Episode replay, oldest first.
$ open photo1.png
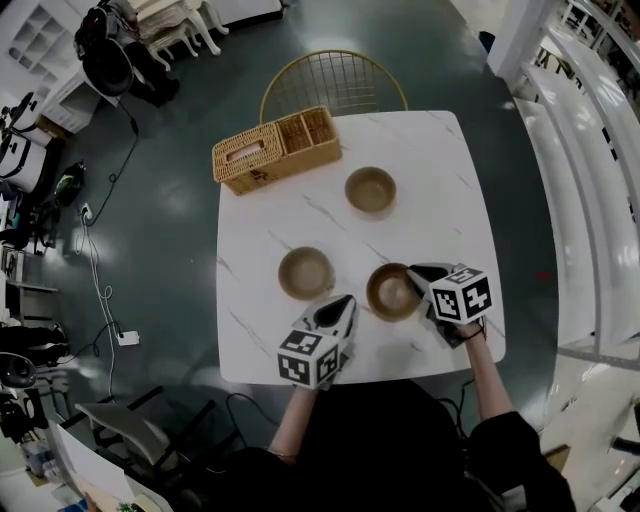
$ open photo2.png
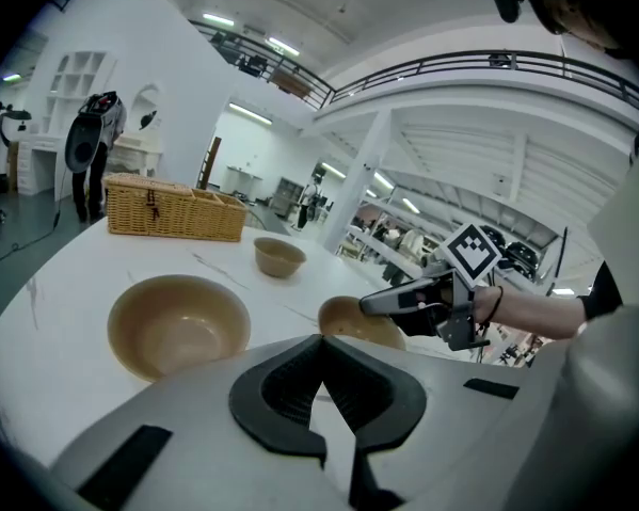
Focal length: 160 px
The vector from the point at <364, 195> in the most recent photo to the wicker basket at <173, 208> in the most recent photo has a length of 2.09 metres.
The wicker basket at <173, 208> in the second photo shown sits 0.25 metres from the camera.
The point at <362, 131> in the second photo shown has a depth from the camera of 2.80 metres.
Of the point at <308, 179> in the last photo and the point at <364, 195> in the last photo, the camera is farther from the point at <308, 179> in the last photo.
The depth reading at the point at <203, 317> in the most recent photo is 0.15 metres.
